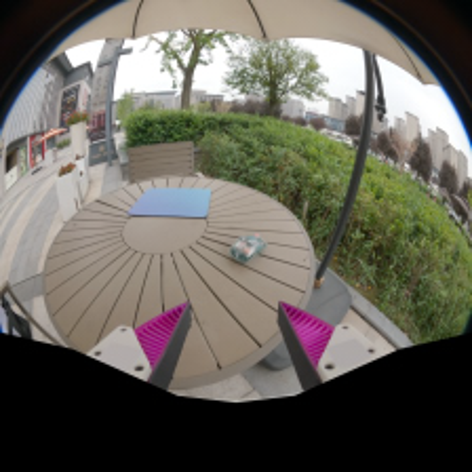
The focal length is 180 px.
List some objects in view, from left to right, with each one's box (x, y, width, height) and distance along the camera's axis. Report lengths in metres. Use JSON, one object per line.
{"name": "brown slatted bench", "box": [129, 141, 65, 42], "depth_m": 1.132}
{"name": "blue rectangular mat", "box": [129, 188, 82, 29], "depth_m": 0.584}

